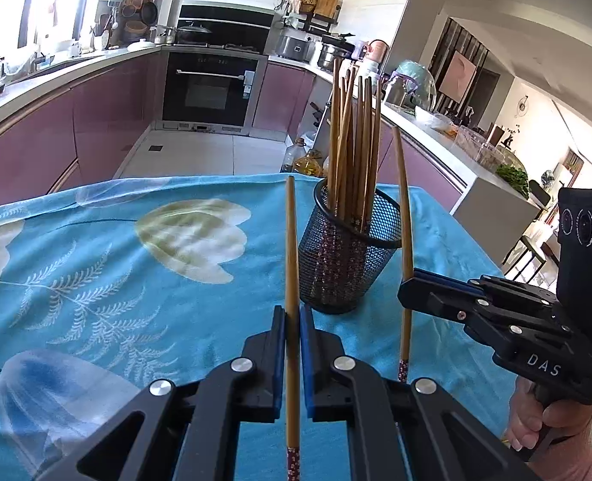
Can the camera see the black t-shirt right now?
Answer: nope
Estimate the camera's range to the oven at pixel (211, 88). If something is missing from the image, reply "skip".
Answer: approx. 190.1 cm
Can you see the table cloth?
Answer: yep
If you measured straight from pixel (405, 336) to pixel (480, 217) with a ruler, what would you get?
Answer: approx. 76.7 cm
